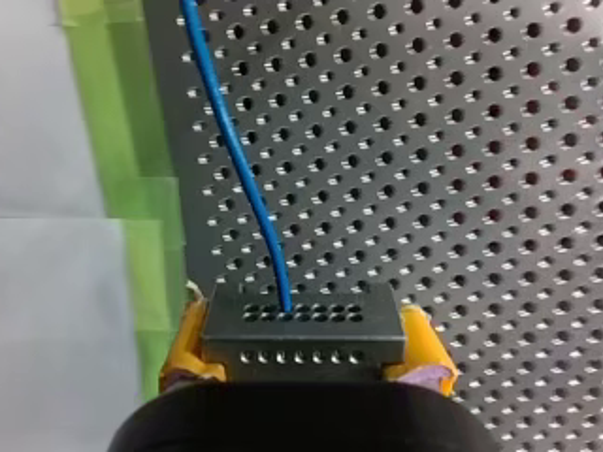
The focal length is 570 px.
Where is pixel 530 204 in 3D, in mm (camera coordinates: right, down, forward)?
(133, -12, 333)

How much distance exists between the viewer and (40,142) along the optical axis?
14.51 inches

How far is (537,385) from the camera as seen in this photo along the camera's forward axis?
364mm

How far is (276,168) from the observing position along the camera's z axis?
1.145 feet

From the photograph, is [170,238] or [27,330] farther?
[27,330]

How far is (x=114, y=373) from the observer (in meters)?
0.414

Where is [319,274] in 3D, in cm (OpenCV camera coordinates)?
(1.2, 3.1, 36.4)

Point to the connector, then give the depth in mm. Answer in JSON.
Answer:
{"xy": [302, 326], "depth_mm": 122}

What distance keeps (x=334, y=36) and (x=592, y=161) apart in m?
0.160

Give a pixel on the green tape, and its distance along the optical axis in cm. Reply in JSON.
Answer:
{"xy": [127, 189], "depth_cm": 36.8}

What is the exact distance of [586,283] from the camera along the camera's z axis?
13.41 inches

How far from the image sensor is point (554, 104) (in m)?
0.316

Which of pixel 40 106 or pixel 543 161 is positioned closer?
pixel 543 161

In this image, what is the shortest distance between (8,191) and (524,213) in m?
0.333

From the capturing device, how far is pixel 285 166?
353 mm

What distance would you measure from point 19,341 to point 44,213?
0.111 meters

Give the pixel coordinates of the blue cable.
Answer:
[236,161]

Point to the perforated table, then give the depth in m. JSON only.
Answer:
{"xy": [504, 189], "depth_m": 0.333}

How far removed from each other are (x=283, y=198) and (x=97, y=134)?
0.125 m

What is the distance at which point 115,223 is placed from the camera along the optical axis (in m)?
0.376
